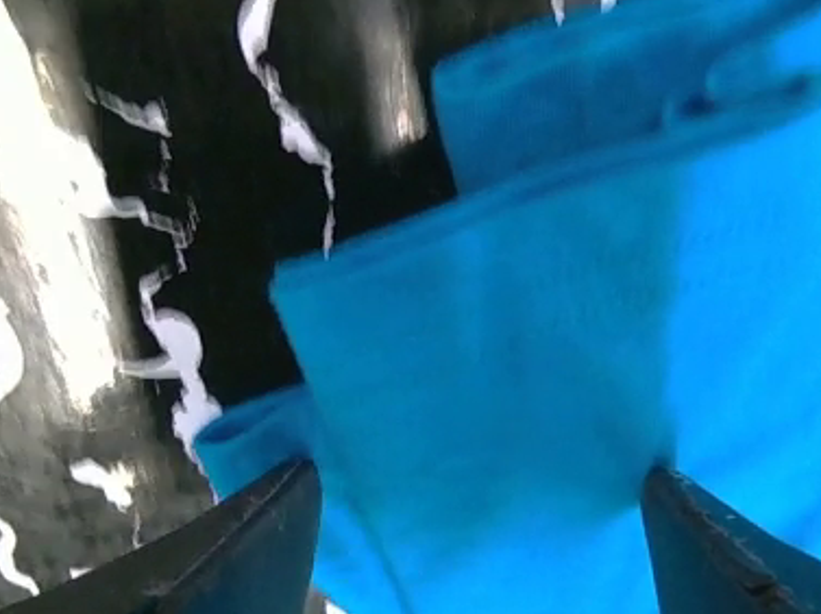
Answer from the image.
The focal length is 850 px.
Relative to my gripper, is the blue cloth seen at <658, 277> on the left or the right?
My answer: right.
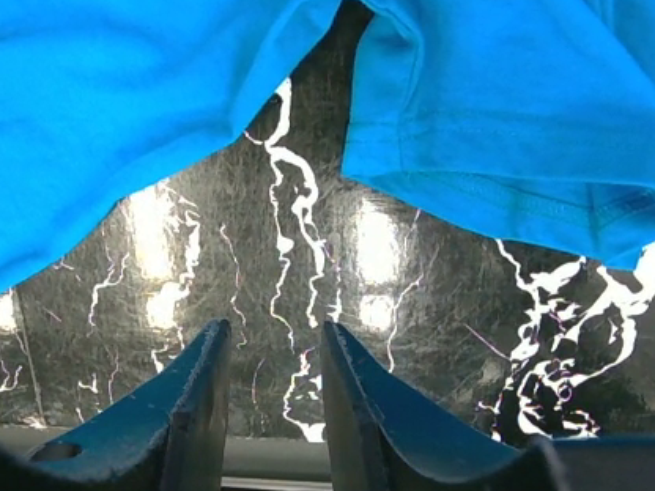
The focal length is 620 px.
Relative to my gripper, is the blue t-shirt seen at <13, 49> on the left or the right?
My answer: left.
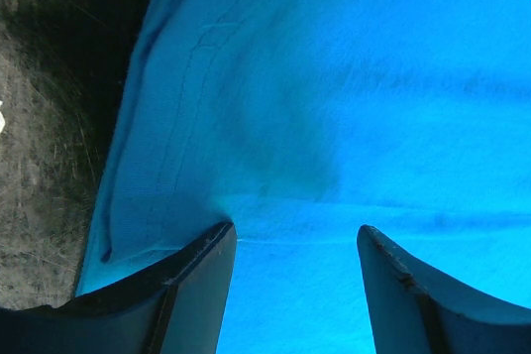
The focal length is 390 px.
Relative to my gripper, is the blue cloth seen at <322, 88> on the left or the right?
My answer: right.
